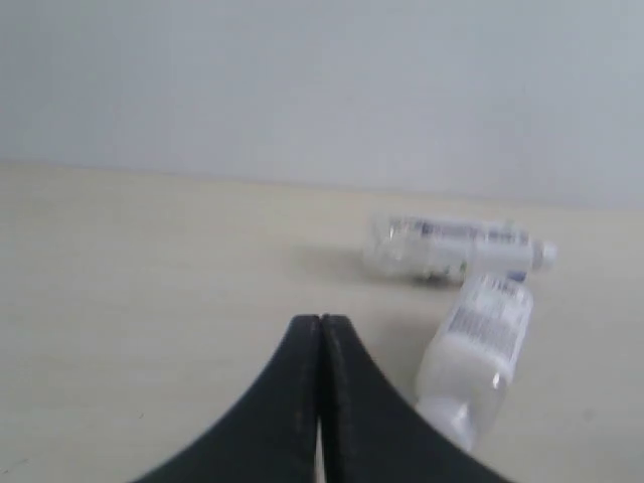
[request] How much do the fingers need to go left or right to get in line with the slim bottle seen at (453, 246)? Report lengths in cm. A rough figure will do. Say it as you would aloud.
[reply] thirteen centimetres right
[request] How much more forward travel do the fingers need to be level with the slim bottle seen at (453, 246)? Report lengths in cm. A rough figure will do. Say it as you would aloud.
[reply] thirty-six centimetres
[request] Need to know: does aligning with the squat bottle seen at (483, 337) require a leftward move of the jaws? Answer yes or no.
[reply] no
